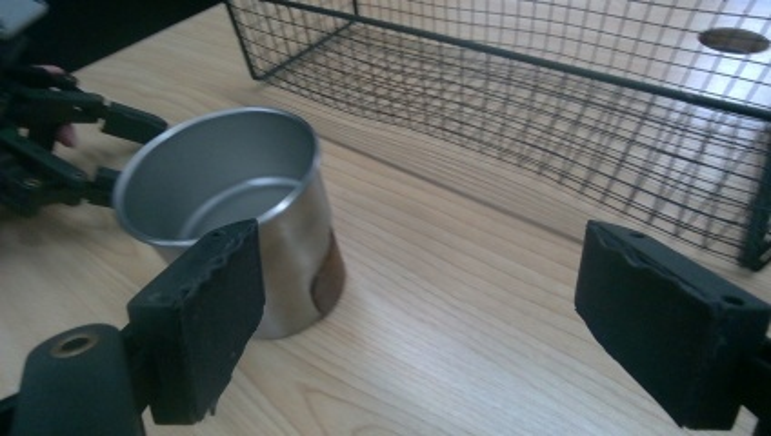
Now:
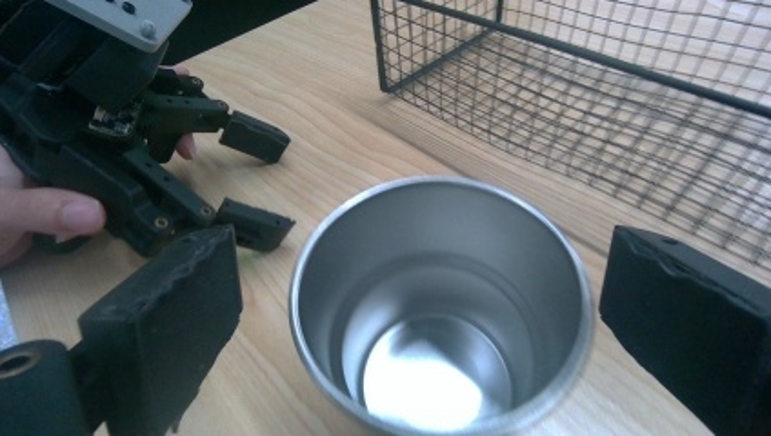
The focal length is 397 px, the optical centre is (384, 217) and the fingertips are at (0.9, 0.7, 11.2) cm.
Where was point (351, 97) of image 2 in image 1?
[228, 88]
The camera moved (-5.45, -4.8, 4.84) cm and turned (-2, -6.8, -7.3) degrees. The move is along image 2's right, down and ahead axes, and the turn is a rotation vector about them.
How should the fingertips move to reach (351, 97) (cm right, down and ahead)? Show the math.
In image 1: (228, 88)
Lens distortion: small
Without the rotation = (228, 88) rotated by (2, 6.8, 7.3) degrees = (296, 62)
Parallax in x = 296 − 351 = -55 px
Pixels from centre = 296 − 384 = -88 px
Depth = (focal length × move right − pixels from centre × move ahead) ÷ parallax = (397 × (-5.45) − (-88) × 4.84) ÷ (-55) = (-2163.65 − (-425.92)) ÷ (-55) = -1737.73 ÷ (-55) = 31.6 cm
Right of the camera = (x − centre x) × depth ÷ focal length = (351 − 384) × 31.6 ÷ 397 = -2.6 cm
Down from the camera = (y − centre y) × depth ÷ focal length = (97 − 217) × 31.6 ÷ 397 = -9.6 cm
Offset = (right, down, depth) − fingertips = (-2.6, -9.6, 31.6) − (0.9, 0.7, 11.2) = (-3.5, -10.3, 20.4) cm
Would the fingertips close on that exact spot? no
